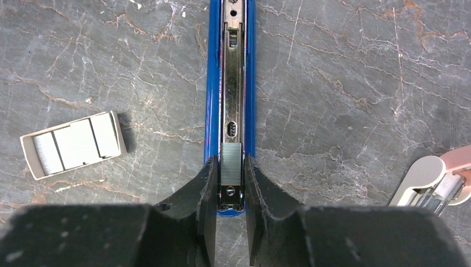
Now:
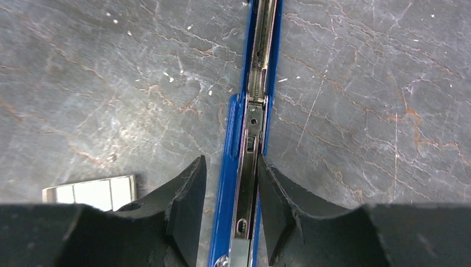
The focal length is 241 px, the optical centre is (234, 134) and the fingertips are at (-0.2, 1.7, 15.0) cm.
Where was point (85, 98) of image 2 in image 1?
[49, 40]
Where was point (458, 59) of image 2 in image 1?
out of view
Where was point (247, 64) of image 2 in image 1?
out of view
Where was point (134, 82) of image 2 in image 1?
[99, 15]
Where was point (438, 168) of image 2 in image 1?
[448, 62]
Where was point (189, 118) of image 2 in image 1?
[165, 45]
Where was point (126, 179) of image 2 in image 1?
[106, 116]
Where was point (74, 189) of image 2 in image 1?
[55, 136]
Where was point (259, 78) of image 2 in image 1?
out of view
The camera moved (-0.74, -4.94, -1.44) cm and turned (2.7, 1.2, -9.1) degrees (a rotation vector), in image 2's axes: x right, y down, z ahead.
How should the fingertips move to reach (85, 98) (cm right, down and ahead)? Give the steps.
In image 1: (49, 40)
Lens distortion: small
Without the rotation = (49, 40) rotated by (-2.7, -1.2, 9.1) degrees = (61, 23)
Shift in y = 23 - 98 = -75 px
Pixels from centre = 23 - 134 = -111 px
Depth = (focal length · move down - pixels from centre · move ahead) / shift = (241 · (-4.94) - (-111) · (-1.44)) / (-75) = (-1190.54 - 159.84) / (-75) = -1350.38 / (-75) = 18.0 cm
Right of the camera ≈ -11.3 cm
Down from the camera ≈ -2.7 cm
Offset = (right, down, depth) - fingertips = (-11.3, -2.7, 18.0) - (-0.2, 1.7, 15.0) = (-11.1, -4.4, 3.0) cm
If I closed now, would that point be between the fingertips? no
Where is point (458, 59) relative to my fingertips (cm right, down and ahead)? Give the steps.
In image 1: out of view, so can't triangulate
Depth by eye ≈ 20.9 cm
Right of the camera ≈ 19.6 cm
Down from the camera ≈ -6.6 cm
Offset = (right, down, depth) - fingertips = (19.6, -6.6, 20.9) - (-0.2, 1.7, 15.0) = (19.8, -8.3, 5.9) cm
If I closed now, would that point be between the fingertips? no
